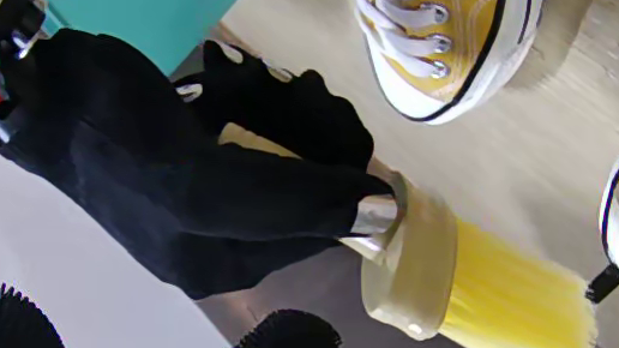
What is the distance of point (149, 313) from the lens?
0.63m

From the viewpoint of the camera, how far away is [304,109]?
235 millimetres

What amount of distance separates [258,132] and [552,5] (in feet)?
0.45

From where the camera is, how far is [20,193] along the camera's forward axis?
69.4cm

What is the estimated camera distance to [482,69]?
0.29m

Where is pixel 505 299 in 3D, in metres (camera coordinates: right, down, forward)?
(0.063, 0.041, 0.211)

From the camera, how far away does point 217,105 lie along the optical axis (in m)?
0.25

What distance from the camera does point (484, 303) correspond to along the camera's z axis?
0.21 meters

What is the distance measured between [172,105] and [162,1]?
273 mm

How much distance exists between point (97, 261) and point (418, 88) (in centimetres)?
45.0

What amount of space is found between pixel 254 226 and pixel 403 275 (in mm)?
50

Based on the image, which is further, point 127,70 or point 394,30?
point 394,30

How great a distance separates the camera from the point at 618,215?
25.8 cm

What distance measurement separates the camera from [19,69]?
0.645 feet

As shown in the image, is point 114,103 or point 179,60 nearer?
point 114,103

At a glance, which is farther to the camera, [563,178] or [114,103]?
[563,178]

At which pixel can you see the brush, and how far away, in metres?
(480, 287), 0.210 metres

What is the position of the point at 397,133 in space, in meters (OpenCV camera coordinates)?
(0.071, -0.030, 0.554)
